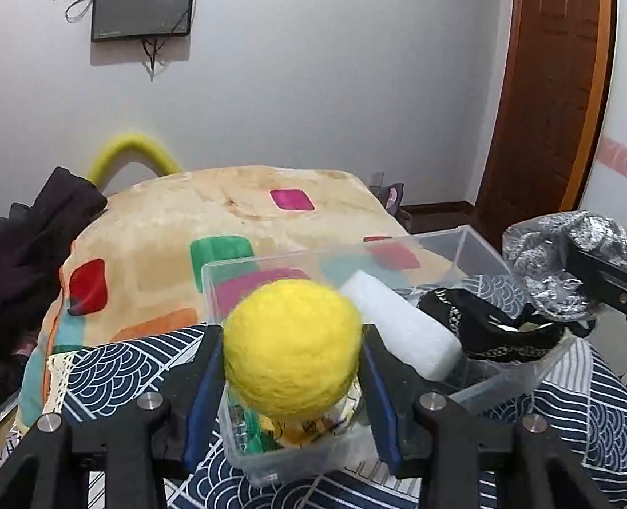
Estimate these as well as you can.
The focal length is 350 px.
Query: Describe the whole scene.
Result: A black two-fingered gripper holds a fuzzy yellow ball over a clear plastic bin containing a white block, a black patterned cloth item and other things. The bin sits on dark blue and white patterned fabric, with a cream cover with colourful patches behind it. A plain pale wall and a brown door are in the background, and something wrapped in shiny silver material is at the right.
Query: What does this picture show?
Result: A robot gripper is holding a yellow ball above a clear plastic bin of assorted items in a room with a brown door.
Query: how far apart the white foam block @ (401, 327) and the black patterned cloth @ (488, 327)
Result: 2.6 inches.
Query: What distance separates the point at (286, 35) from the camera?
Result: 51.7 inches.
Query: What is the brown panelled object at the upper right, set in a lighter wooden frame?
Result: It is a door.
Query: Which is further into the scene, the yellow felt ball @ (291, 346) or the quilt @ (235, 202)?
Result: The quilt.
